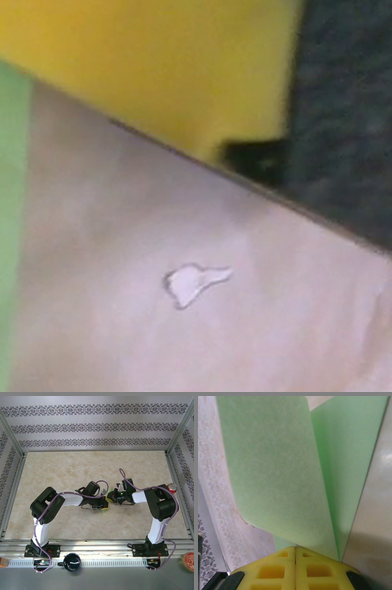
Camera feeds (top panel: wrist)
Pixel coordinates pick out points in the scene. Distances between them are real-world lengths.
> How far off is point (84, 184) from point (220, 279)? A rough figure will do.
4 centimetres.
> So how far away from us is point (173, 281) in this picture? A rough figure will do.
11 centimetres.
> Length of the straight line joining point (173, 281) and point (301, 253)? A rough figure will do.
4 centimetres.
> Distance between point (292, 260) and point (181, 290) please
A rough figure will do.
3 centimetres.
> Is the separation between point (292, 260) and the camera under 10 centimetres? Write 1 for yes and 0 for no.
0
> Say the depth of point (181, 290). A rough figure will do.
11 centimetres.
